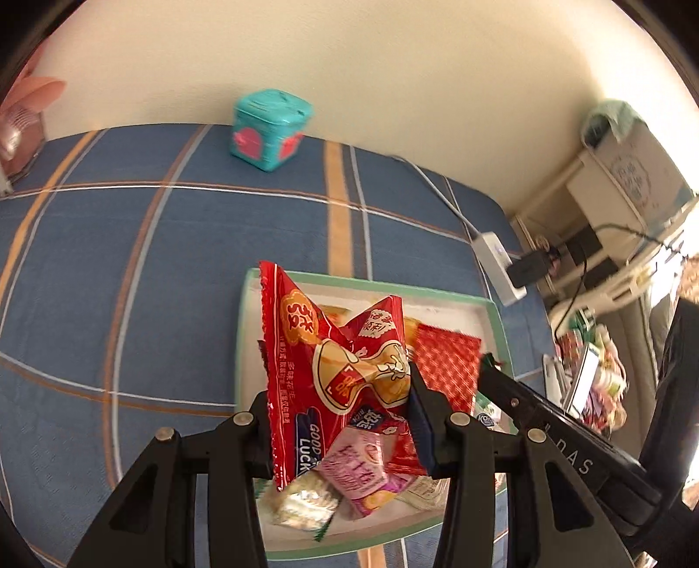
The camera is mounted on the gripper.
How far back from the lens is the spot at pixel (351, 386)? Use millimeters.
84 millimetres

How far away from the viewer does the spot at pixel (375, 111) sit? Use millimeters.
343 millimetres

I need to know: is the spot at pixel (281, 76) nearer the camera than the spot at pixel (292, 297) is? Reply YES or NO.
NO

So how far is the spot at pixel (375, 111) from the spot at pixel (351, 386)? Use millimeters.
416 millimetres

